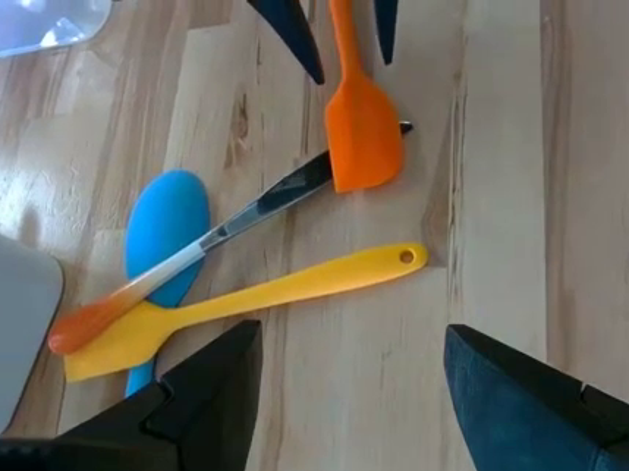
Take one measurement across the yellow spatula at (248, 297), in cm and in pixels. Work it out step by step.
Physical size ≈ 20.0 cm
Edge pixels: (65, 359), (410, 243)
Apparent size = √((410 − 65)² + (359 − 243)²) = 364 px
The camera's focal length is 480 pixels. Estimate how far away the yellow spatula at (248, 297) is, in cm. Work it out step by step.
Distance = focal length × physical size / apparent size = 480 × 20.0 / 364 = 26.4 cm
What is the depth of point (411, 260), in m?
0.238
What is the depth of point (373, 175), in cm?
24.7
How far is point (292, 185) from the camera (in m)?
0.260
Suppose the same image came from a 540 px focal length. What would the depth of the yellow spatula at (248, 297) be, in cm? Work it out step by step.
Distance = focal length × physical size / apparent size = 540 × 20.0 / 364 = 29.7 cm
